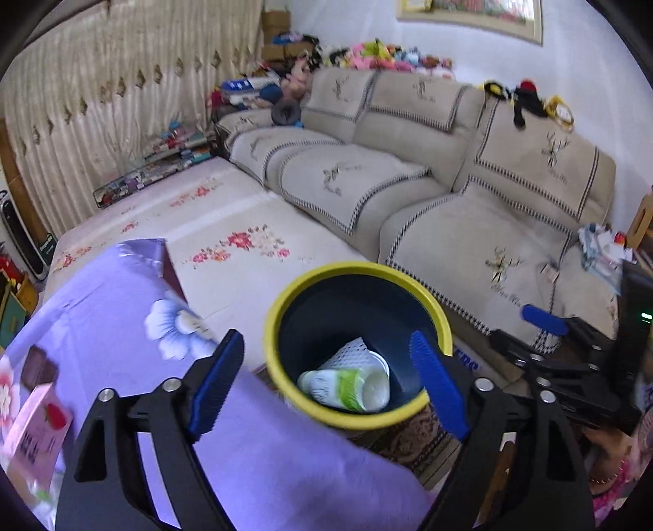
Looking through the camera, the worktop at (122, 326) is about 223 millimeters away.
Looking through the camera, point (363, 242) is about 996 millimeters away.
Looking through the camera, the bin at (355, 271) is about 370 millimeters away.
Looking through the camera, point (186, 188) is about 1620 millimeters away.
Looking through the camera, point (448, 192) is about 1123 millimeters away.
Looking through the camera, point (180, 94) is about 1742 millimeters away.
